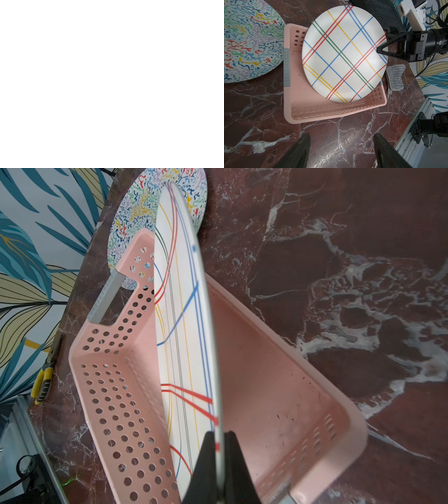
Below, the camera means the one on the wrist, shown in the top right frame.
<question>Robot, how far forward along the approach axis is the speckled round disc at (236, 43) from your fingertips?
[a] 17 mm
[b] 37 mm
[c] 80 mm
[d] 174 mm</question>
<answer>d</answer>
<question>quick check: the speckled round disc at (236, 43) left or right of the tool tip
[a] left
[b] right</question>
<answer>a</answer>
